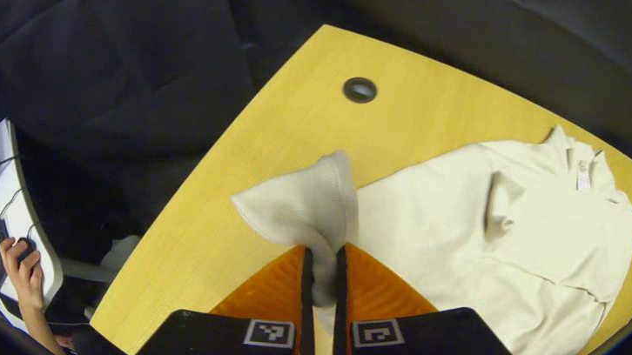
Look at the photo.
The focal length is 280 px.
Query: what depth is the spot at (442,257) at
(A) 0.262 m (B) 0.172 m
Result: A
Query: what depth is the spot at (158,310) at
(A) 2.537 m (B) 0.596 m (C) 1.229 m (D) 0.289 m
Result: D
Query: what depth is the spot at (540,282) at
(A) 0.366 m (B) 0.534 m (C) 0.779 m (D) 0.251 m
Result: D
Query: what depth is the spot at (346,101) at
(A) 0.406 m (B) 0.885 m
Result: A
Query: what depth is the spot at (170,157) at
(A) 0.422 m (B) 0.858 m (C) 0.207 m (D) 1.748 m
Result: B
